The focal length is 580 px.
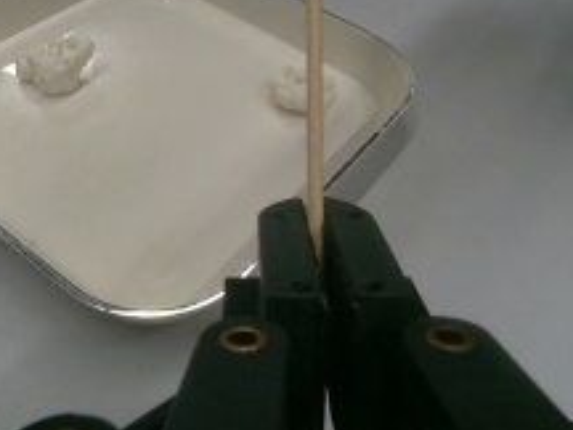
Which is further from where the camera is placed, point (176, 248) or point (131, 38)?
point (131, 38)

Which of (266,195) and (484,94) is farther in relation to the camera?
(484,94)

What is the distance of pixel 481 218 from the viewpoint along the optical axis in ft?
0.653

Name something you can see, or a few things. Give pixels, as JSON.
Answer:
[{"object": "thin wooden skewer", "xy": [314, 57]}, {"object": "white tray", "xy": [126, 301]}]

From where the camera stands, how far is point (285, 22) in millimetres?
238

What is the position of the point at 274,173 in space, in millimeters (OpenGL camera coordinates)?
(-4, 14, -195)

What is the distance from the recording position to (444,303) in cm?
17.5

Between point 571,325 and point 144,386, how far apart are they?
12.6cm

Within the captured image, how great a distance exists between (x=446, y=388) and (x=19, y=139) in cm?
17.0

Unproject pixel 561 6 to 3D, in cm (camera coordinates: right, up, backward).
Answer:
(13.9, 10.6, -30.0)

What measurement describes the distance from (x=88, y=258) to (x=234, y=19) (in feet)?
0.436

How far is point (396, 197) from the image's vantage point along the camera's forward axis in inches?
7.84

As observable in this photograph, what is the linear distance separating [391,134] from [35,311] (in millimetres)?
139

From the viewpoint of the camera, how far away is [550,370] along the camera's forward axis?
0.166 metres

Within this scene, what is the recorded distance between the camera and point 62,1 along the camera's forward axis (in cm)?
23.2

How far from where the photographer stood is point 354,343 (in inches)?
2.94

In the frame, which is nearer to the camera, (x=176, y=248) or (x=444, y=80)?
(x=176, y=248)

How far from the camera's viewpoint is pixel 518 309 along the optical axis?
0.583ft
